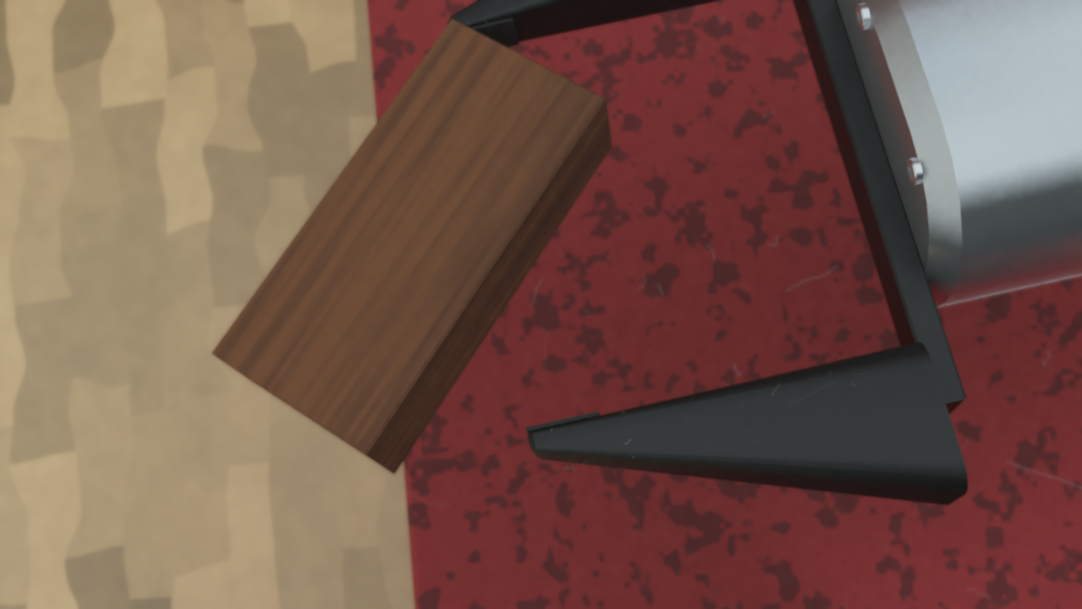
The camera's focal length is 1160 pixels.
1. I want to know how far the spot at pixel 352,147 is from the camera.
1093 millimetres
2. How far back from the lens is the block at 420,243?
233 millimetres
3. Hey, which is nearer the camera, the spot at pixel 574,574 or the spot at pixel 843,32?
The spot at pixel 843,32
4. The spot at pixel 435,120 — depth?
241 millimetres
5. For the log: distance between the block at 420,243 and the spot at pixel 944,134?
102 millimetres
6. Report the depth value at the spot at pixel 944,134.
210 millimetres
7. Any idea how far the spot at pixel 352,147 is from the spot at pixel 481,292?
888 millimetres
